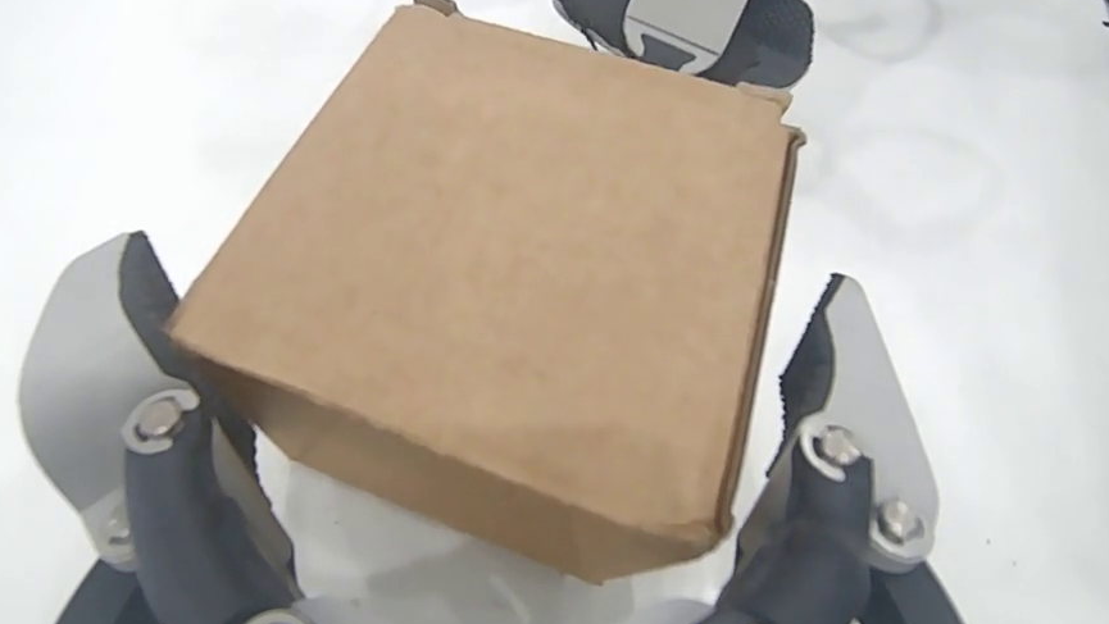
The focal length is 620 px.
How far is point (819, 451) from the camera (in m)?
0.081
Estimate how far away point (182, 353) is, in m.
0.088
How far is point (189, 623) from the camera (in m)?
0.061
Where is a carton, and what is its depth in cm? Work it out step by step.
Pixel: (499, 281)
Edges: (239, 219), (760, 361)
Size in pixels = √((760 − 239)² + (361 − 219)²) = 540 px
Actual size ≈ 8.4 cm
Depth = focal length × actual size / size in pixels = 620 × 8.4 / 540 = 9.6 cm
